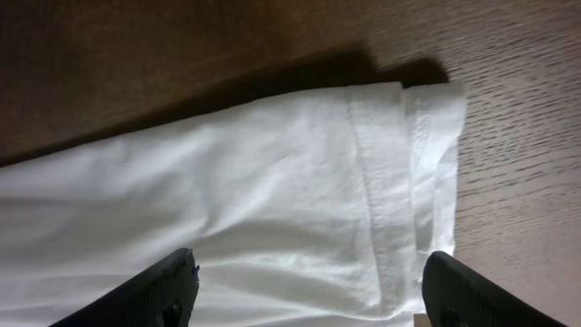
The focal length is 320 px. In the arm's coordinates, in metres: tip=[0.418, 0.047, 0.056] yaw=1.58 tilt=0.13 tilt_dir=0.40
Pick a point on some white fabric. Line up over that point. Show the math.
White fabric: at (296, 183)
Going straight down, the gripper lands at: (304, 161)
Gap right in the image ≈ -0.004 m
Gap up in the image ≈ -0.013 m
Image right, in the arm's axes = (cos(yaw), sin(yaw)) = (cos(1.58), sin(1.58)) = (-0.009, 1.000)
Image up, in the arm's axes = (-sin(yaw), cos(yaw)) = (-1.000, -0.009)
Move = gap right × image right + gap up × image up = -0.004 × (-0.009, 1.000) + (-0.013) × (-1.000, -0.009) = (0.013, -0.004) m
Goal = tip + move = (0.418, 0.047) + (0.013, -0.004) = (0.431, 0.043) m
Length of the move = √(0.013² + (-0.004)²) = 0.014 m
Already lined up (within 0.02 m)? 0.014 < 0.02, so yes
